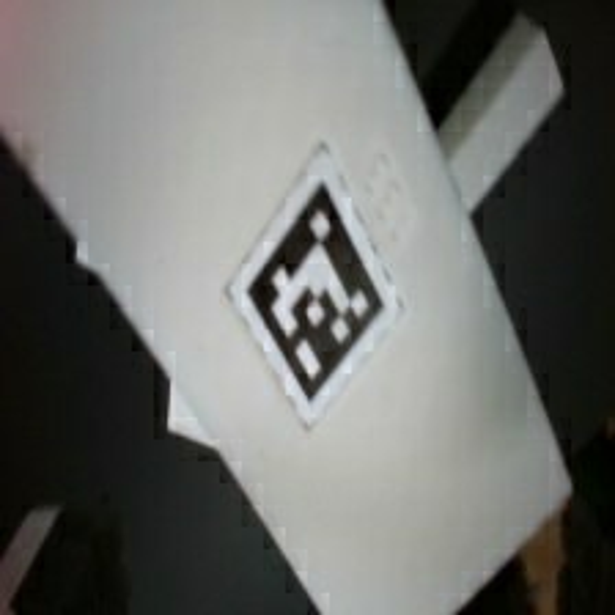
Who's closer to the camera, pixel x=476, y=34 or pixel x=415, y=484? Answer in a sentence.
Pixel x=415, y=484 is nearer.
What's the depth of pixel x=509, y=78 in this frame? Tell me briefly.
Roughly 0.221 metres.
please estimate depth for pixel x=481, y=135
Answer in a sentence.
It's roughly 0.221 metres from the lens.
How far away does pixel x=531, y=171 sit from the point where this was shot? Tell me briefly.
Roughly 0.252 metres from the viewpoint.
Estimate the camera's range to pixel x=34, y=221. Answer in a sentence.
That's 0.258 metres.
